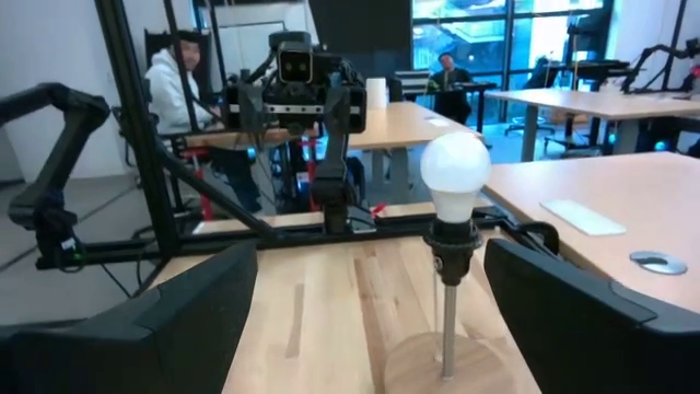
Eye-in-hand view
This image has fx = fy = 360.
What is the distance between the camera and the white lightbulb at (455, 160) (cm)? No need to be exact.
29 cm from the camera.
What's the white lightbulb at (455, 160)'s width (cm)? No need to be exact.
Just about 5 cm.
